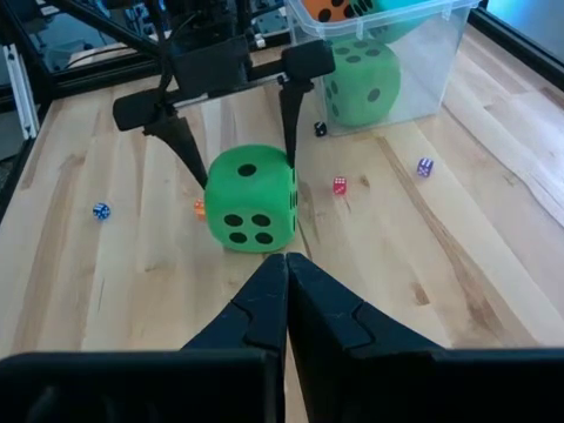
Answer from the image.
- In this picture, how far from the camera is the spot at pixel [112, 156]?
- Somewhere near 52.2 centimetres.
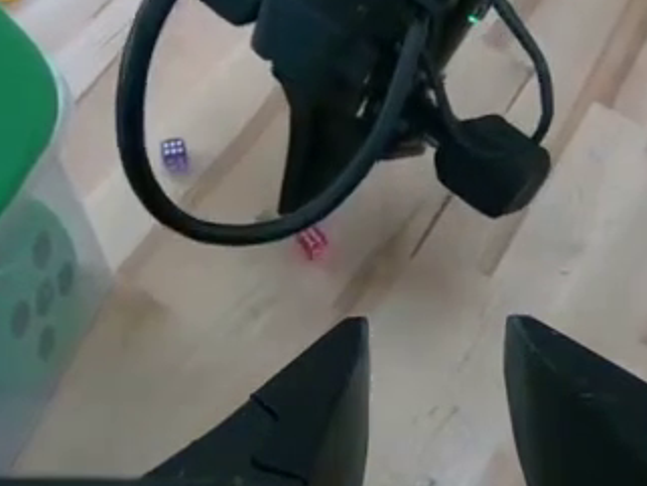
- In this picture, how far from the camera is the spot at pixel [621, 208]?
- Somewhere near 38.6 centimetres.
